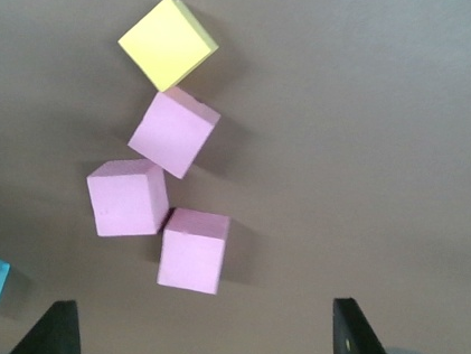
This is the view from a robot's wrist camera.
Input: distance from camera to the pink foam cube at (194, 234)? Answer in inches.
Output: Along the camera's viewing axis, the pink foam cube at (194, 234) is 16.7 inches out.
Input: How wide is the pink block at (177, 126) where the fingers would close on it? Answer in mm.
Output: To fit around the pink block at (177, 126), the fingers should spread 58 millimeters.
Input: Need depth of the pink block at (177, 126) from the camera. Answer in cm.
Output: The distance from the camera to the pink block at (177, 126) is 39.7 centimeters.
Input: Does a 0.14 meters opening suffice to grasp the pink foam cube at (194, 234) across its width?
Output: Yes.
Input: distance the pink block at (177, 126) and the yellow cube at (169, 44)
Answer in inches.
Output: The segment joining the pink block at (177, 126) and the yellow cube at (169, 44) has a length of 2.9 inches.
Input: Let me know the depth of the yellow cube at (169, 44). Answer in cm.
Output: The yellow cube at (169, 44) is at a depth of 37.6 centimeters.
